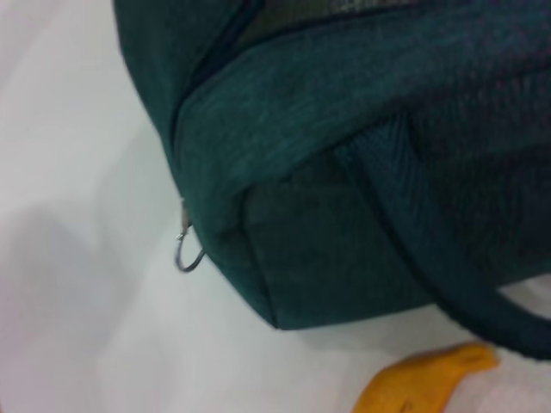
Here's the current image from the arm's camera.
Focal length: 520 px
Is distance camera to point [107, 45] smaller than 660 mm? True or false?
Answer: True.
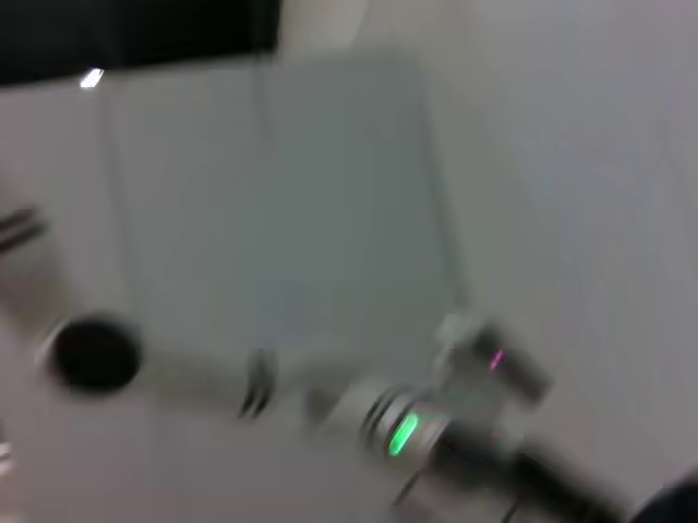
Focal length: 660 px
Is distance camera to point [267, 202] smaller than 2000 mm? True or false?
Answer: True.
